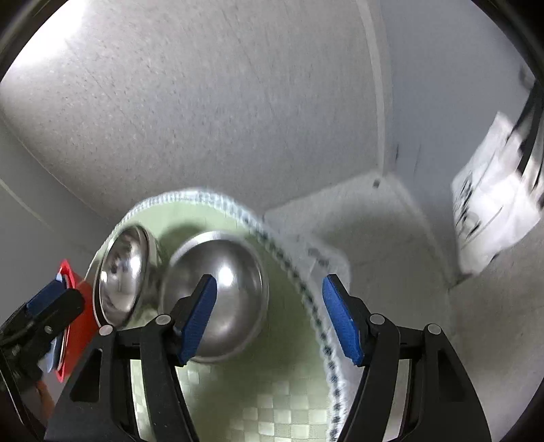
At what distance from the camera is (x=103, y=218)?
3.775ft

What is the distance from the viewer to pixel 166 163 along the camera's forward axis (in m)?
0.948

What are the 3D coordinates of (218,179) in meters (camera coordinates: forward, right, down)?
(1.090, -0.263, -0.235)

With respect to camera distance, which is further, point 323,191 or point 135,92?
point 323,191

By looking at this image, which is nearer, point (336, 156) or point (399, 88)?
point (399, 88)

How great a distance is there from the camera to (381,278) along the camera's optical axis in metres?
0.908

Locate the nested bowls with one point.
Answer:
[122, 272]

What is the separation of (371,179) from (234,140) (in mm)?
883

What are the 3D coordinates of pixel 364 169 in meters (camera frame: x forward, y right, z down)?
(1.182, 0.616, -0.332)

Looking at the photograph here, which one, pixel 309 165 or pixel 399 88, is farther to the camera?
pixel 309 165

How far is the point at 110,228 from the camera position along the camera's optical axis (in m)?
1.219

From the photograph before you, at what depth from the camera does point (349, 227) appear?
111.1 cm

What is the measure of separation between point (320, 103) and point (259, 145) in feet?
1.177

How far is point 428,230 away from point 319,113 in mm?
844

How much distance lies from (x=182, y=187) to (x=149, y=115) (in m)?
0.462

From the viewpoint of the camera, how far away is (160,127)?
2.578 feet

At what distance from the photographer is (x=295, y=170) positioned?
1121 millimetres

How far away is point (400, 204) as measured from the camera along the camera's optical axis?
3.439ft
